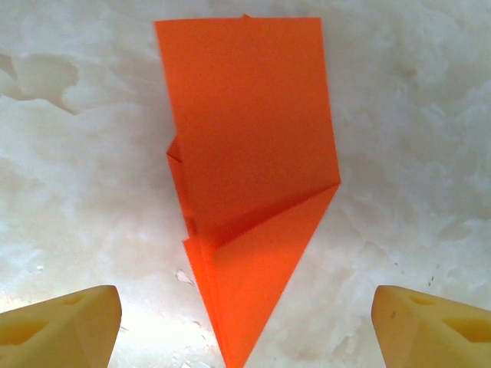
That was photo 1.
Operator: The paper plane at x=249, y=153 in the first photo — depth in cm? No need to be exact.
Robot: Approx. 16 cm
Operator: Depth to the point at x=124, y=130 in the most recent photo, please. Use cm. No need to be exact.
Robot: Approx. 16 cm
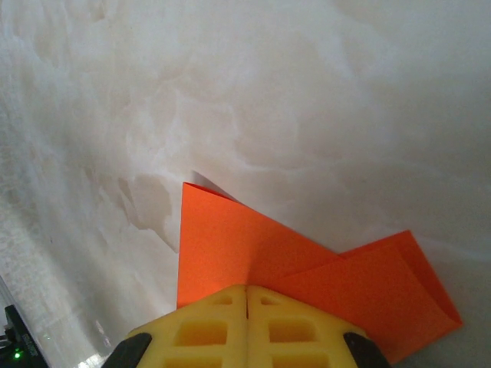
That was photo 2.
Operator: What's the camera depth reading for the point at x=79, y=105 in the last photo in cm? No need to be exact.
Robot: Approx. 15 cm
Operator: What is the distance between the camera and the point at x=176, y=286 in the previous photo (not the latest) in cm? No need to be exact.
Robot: Approx. 17 cm
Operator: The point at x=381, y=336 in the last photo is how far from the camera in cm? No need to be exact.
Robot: Approx. 7 cm
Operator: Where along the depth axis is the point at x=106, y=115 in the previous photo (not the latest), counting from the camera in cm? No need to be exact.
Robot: Approx. 16 cm
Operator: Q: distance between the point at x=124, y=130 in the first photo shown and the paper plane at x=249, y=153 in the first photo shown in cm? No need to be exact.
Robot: Approx. 7 cm
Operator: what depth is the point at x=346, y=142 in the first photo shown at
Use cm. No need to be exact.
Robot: Approx. 19 cm
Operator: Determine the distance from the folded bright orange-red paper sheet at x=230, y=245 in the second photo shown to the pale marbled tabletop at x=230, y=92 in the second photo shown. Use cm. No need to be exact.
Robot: Approx. 4 cm
